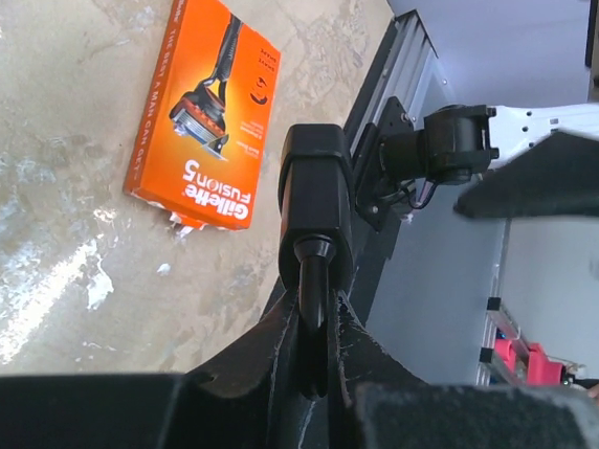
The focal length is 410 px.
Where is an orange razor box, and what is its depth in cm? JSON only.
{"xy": [196, 161], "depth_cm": 31.0}
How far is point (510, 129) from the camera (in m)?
0.440
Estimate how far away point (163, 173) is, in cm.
28.7
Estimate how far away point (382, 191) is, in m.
0.536
